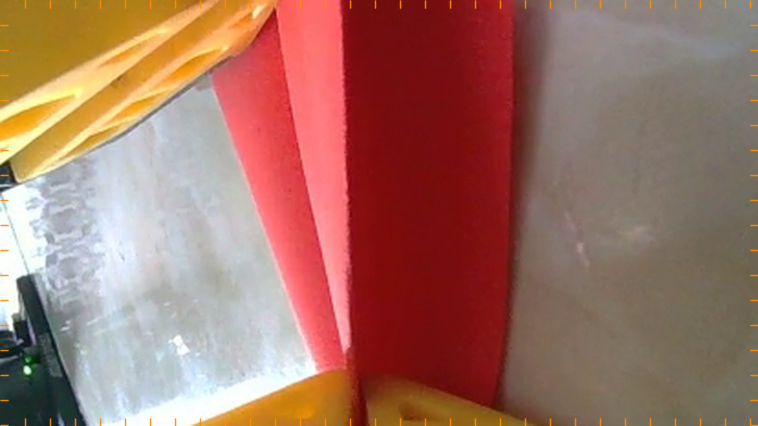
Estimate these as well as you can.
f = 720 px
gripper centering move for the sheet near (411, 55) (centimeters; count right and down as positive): [0.3, -4.7]
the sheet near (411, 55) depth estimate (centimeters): 7.7
